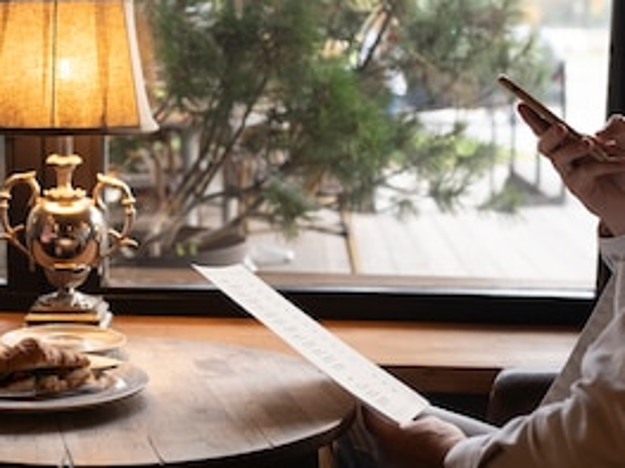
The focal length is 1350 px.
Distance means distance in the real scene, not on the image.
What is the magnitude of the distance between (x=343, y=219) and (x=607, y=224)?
81 cm

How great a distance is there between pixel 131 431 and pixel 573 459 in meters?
0.62

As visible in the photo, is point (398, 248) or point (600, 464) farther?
point (398, 248)

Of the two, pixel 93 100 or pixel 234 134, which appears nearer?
pixel 93 100

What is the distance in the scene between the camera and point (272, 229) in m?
2.83

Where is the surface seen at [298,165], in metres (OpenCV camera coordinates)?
(-0.03, -0.14, 2.80)

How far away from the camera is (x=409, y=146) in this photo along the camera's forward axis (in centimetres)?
279

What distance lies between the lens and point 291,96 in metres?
2.77

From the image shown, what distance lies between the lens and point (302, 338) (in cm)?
196

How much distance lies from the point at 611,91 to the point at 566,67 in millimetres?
100

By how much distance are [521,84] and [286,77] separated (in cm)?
47

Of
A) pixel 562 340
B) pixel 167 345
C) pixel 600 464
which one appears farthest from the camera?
pixel 562 340

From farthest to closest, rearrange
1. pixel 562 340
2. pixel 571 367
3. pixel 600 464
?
1. pixel 562 340
2. pixel 571 367
3. pixel 600 464

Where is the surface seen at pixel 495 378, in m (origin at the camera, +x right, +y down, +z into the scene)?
(0.31, 0.25, 2.33)

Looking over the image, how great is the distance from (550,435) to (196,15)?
1542 mm

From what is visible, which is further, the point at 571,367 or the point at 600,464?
the point at 571,367

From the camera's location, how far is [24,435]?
1718mm

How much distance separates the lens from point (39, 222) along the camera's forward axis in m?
2.34

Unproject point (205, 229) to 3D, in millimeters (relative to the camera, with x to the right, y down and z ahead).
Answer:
(-225, -10, 2840)

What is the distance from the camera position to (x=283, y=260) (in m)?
2.85

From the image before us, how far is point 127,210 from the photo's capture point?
8.34 feet

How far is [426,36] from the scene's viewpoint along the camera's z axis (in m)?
2.76

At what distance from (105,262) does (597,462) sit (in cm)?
159
